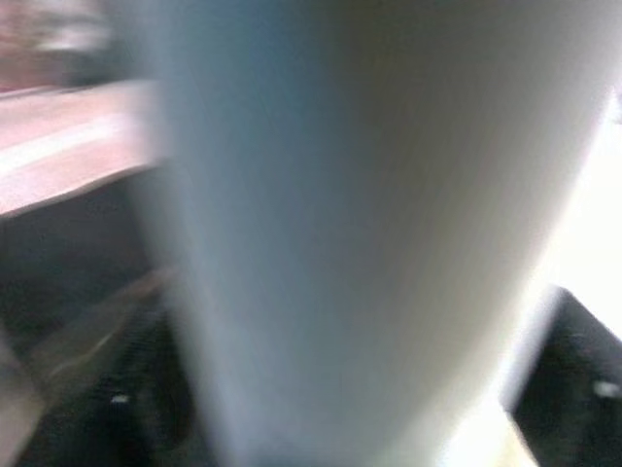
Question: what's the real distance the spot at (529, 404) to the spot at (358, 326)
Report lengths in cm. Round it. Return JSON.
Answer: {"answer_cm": 4}

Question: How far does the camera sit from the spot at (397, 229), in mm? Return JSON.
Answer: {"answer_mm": 60}

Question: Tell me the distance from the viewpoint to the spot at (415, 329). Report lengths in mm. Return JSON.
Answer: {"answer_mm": 58}

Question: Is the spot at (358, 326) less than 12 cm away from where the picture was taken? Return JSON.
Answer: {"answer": true}

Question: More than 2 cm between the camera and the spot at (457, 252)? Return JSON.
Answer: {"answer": true}

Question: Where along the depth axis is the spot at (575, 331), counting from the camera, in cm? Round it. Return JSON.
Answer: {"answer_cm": 6}

